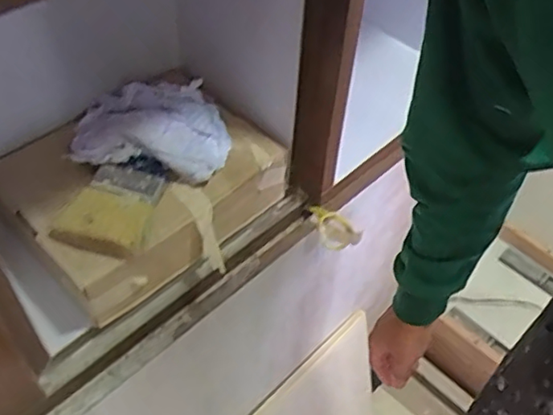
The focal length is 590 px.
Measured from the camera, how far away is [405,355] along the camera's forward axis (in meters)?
0.678

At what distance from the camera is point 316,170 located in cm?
68.1

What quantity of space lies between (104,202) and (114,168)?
4.8 centimetres

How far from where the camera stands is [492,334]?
1.295 meters

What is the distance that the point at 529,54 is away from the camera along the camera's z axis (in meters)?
0.335

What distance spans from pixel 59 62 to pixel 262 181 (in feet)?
0.781

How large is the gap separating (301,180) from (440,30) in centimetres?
31.4

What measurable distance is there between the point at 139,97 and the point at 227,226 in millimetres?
166

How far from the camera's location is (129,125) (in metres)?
0.601

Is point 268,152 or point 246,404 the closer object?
point 268,152

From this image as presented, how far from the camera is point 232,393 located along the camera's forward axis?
860mm

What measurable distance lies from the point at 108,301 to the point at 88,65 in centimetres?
23.9

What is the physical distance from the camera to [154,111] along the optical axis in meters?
0.624

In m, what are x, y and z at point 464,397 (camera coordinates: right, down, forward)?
(0.413, 0.417, 1.294)

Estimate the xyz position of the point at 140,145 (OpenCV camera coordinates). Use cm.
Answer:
(-13.8, -6.3, 59.7)

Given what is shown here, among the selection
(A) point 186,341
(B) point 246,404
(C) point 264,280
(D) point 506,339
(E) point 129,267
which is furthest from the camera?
(D) point 506,339

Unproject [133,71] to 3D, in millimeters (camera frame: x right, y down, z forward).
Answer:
(-162, -154, 671)

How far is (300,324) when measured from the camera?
894 mm

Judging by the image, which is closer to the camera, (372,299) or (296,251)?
(296,251)

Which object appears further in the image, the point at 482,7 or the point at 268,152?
the point at 268,152

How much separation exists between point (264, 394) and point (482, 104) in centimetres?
64.9

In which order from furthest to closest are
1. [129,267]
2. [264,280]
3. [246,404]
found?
[246,404], [264,280], [129,267]

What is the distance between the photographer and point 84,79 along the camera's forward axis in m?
0.614
